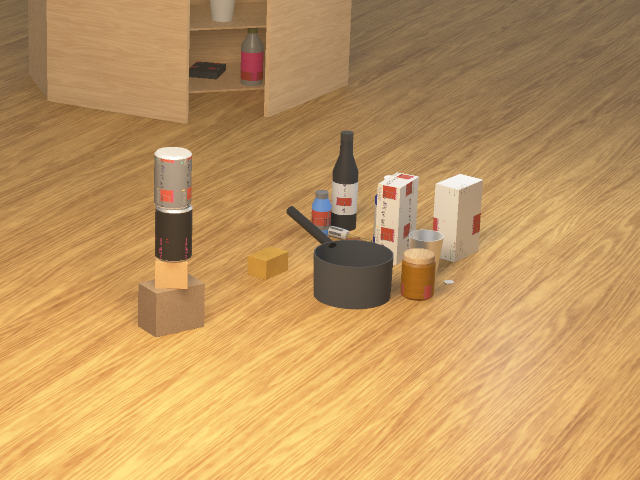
[request] If I drew a straight line from point (14, 270) to the bottle at (321, 211), how long would it be in m?
[reply] 0.73
[request] Is the box at (171, 275) at less than 2 m from the camera? Yes or no?
[reply] no
[request] Which sits closer to the camera, the can at (172, 178) or point (365, 18), in this frame?
[reply] can at (172, 178)
[request] Tell me: point (359, 140) or point (383, 258), which is nearer the camera?
[reply] point (383, 258)
